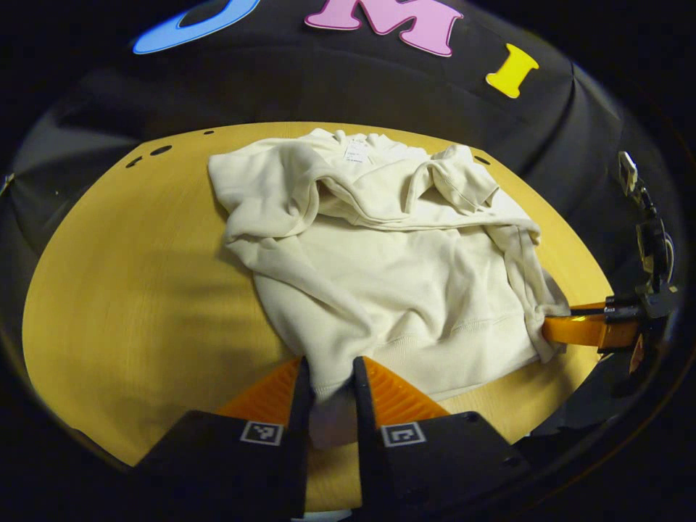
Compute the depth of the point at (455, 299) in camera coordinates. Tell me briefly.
About 174 millimetres.

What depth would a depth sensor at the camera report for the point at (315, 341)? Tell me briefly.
It's roughly 130 millimetres from the lens.

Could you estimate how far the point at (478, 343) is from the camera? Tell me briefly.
Roughly 140 millimetres from the viewpoint.

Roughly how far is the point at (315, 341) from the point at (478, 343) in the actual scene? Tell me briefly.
Approximately 116 millimetres.

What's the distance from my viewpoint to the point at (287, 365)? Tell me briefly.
The point at (287, 365) sits about 117 millimetres away.

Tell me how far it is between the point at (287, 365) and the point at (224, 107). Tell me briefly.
About 619 millimetres, straight-line.

